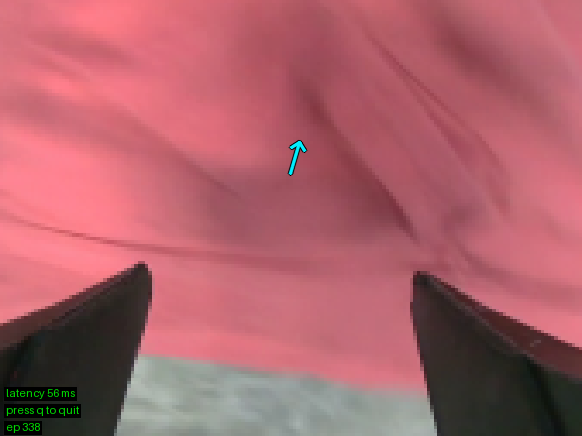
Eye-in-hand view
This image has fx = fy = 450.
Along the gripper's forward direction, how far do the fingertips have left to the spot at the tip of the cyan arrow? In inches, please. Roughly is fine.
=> 3 inches forward.
